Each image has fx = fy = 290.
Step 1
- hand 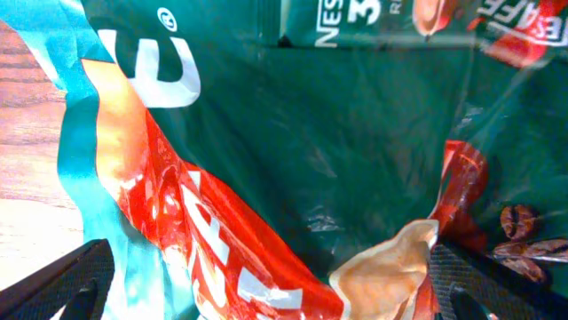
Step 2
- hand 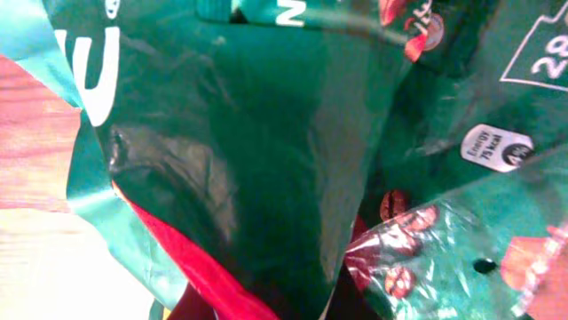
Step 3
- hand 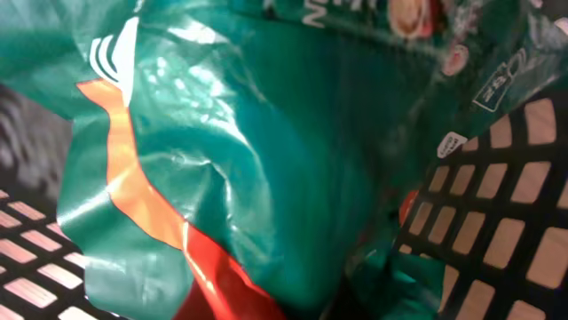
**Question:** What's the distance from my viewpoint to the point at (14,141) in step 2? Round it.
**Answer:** 15 cm

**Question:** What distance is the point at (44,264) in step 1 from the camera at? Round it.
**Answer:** 17 cm

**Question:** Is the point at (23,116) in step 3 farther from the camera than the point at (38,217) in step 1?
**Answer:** Yes

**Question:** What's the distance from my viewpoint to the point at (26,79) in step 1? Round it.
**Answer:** 12 cm

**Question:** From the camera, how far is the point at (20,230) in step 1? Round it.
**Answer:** 16 cm

